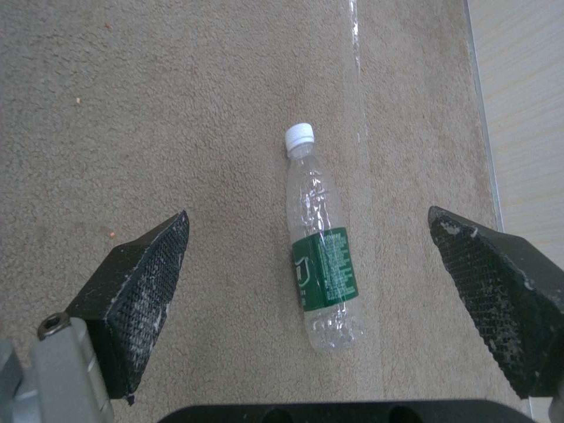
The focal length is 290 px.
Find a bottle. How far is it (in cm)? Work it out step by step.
Location: (326, 279)
Opposite edges: (291, 241), (345, 230)
Size in the image = √((345 − 291)² + (241 − 230)²) = 55 px
Real size ≈ 5.4 cm
Depth = focal length × real size ÷ size in the image = 290 × 5.4 ÷ 55 = 28.5 cm
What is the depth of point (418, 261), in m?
0.43
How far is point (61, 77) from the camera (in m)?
0.22
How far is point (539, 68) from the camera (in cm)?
58.3
